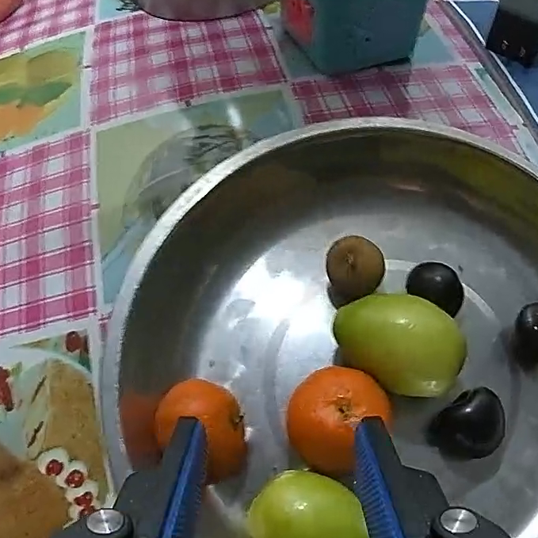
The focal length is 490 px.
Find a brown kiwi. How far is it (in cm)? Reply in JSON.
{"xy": [355, 260], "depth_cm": 20.2}
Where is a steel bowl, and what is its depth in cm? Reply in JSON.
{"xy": [223, 295], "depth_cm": 21.7}
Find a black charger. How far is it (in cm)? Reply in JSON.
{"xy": [522, 20], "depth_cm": 25.0}
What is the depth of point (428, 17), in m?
0.30
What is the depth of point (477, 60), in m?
0.28
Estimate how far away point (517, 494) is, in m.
0.18
